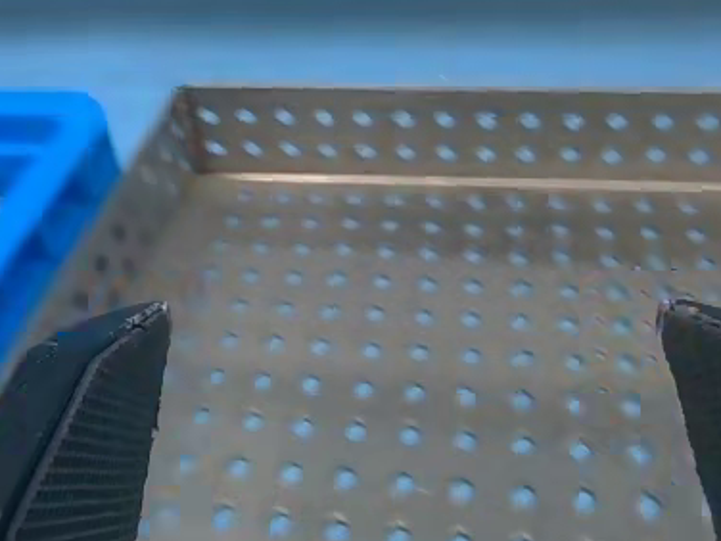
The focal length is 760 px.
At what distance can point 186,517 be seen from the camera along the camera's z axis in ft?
0.71

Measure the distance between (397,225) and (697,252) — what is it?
11.2cm

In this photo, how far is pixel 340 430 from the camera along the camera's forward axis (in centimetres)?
23.6

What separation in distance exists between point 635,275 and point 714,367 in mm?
197

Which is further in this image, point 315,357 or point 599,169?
point 599,169

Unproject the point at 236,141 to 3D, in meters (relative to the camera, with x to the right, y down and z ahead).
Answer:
(-0.053, -0.056, 0.322)

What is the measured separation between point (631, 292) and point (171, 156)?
18.8 cm

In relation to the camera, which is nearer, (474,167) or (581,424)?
(581,424)

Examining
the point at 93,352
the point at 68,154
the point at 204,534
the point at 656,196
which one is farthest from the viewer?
the point at 656,196

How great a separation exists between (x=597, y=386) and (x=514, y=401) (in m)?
0.03

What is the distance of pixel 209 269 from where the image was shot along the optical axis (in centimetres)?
29.1

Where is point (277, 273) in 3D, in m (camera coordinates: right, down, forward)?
(-0.032, 0.001, 0.289)

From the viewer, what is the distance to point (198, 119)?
1.041 ft

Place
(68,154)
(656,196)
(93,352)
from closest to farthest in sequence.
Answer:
(93,352) → (68,154) → (656,196)

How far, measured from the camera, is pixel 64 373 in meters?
0.07

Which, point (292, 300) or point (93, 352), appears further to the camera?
point (292, 300)

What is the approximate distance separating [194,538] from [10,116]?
0.16 meters

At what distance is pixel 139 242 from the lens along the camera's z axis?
0.940 feet

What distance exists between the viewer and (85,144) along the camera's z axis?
0.841ft

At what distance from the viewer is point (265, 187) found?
1.072ft

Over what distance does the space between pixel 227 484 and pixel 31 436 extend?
0.541 ft

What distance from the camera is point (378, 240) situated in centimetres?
30.0

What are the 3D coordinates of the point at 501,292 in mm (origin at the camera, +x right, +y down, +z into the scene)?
(51, 8, 277)
